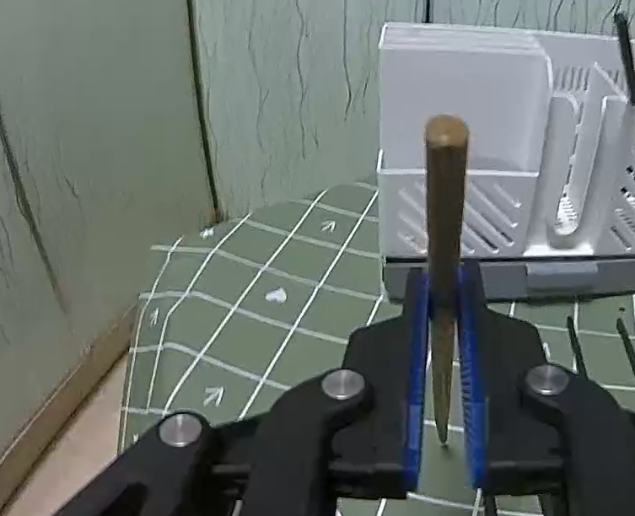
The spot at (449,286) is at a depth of 107 mm.
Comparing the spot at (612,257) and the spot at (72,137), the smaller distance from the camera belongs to the spot at (612,257).
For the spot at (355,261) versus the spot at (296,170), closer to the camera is the spot at (355,261).
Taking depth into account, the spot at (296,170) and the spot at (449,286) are 901 mm apart.
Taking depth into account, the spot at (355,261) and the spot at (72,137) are 532 mm apart.
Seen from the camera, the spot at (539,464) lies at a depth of 66 mm.
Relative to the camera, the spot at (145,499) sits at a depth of 65 mm.
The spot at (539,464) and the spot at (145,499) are 55 mm apart.
